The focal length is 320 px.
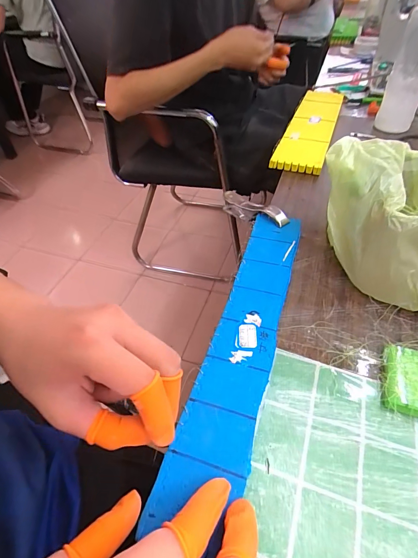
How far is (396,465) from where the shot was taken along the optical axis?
0.739ft

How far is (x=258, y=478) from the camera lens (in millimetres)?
223

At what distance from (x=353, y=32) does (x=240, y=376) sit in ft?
5.344

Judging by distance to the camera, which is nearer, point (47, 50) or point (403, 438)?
point (403, 438)

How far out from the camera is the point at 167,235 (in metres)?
1.527

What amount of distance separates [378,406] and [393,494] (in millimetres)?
60

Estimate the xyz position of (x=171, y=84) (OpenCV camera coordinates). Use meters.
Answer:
(-0.084, -0.433, 0.707)

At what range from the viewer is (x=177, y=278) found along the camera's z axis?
127.8 cm

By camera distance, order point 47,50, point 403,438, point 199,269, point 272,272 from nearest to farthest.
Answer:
point 403,438 → point 272,272 → point 199,269 → point 47,50

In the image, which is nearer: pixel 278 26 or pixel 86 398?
pixel 86 398

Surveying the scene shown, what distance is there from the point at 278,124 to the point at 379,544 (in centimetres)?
102.1

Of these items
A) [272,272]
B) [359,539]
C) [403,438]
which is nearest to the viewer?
[359,539]

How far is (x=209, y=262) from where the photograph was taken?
145.2 cm

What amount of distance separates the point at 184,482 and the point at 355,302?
9.16 inches

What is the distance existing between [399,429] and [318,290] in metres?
0.145

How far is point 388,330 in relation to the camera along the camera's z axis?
30.2 centimetres

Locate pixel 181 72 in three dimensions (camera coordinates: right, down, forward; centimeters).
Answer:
(-6.0, -45.7, 70.2)

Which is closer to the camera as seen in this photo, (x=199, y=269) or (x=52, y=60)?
(x=199, y=269)

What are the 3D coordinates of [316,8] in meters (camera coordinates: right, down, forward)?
(0.488, -1.231, 1.447)

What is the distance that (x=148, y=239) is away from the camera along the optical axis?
5.105 ft

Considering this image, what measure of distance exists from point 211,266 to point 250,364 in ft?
3.856

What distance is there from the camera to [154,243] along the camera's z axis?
1541 millimetres

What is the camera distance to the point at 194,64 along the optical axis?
67.9 cm
